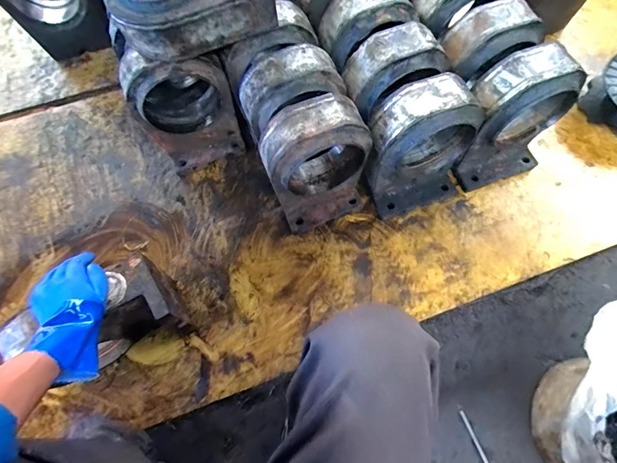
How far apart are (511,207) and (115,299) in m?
0.93

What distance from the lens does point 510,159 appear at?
0.92 m

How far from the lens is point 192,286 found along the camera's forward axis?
0.85 m

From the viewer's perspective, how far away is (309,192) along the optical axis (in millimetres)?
780

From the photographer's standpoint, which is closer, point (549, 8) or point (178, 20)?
point (178, 20)

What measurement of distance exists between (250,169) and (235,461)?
2.251 feet

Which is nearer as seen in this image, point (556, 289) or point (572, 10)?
point (556, 289)

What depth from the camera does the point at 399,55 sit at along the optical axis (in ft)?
2.27

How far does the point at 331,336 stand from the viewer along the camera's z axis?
1.174 feet

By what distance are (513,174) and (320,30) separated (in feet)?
2.03

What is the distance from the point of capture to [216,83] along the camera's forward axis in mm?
757

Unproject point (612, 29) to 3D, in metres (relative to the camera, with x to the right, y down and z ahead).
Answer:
(0.965, -0.642, 1.105)

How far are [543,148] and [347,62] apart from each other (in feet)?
1.98

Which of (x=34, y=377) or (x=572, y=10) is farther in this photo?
(x=572, y=10)

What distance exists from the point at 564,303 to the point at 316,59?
78.6 cm

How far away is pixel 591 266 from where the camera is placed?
33.43 inches

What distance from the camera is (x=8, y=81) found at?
40.85 inches

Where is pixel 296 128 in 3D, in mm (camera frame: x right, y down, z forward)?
(-23, -190, 640)

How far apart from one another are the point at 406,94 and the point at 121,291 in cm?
64.8

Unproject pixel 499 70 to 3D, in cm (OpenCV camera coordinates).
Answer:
(38.1, -32.1, 69.6)

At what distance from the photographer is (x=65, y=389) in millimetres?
791

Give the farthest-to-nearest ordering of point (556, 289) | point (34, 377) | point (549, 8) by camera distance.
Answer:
point (549, 8), point (556, 289), point (34, 377)

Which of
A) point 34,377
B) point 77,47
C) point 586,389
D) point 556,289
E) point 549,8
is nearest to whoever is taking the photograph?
point 34,377
